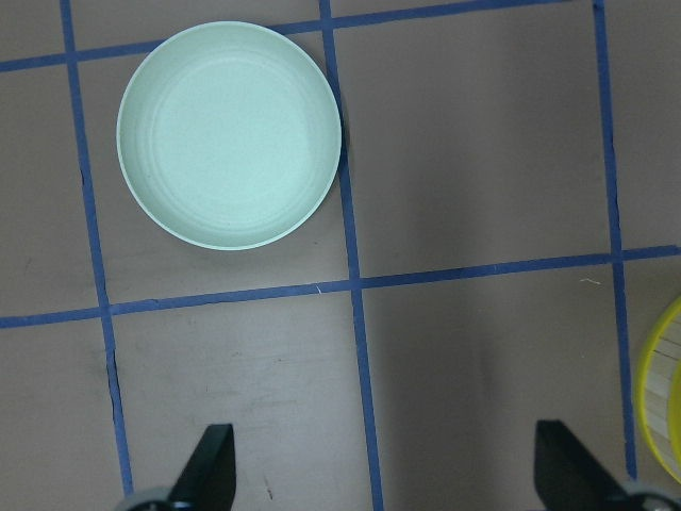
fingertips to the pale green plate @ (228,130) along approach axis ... 12.2 inches.
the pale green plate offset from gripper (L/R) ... Left 4.7 inches.
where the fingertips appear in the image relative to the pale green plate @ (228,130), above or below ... Below.
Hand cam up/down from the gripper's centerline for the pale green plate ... Up.
